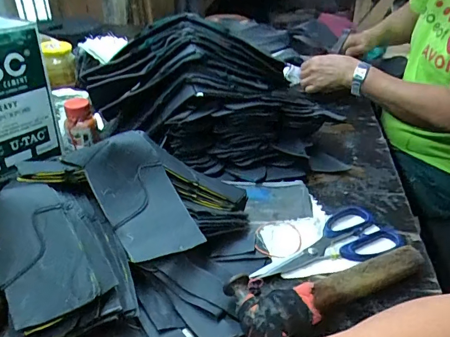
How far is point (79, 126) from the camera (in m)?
0.65
